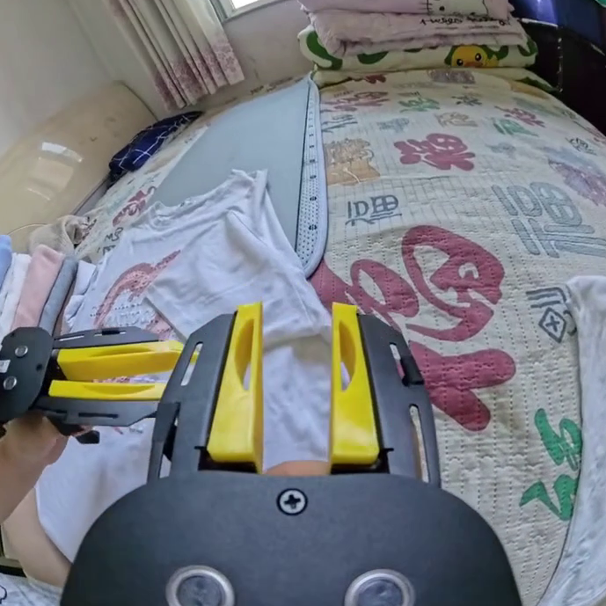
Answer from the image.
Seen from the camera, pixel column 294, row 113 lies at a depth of 68.6 cm.
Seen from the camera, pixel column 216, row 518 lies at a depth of 3.8 cm.
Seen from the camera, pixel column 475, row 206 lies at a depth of 28.9 cm.
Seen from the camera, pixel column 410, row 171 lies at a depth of 37.0 cm.
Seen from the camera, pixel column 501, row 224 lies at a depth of 26.0 cm.
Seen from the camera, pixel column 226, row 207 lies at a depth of 44.1 cm.
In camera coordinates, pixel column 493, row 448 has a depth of 15.6 cm.
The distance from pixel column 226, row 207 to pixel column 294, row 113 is 51.9 cm.
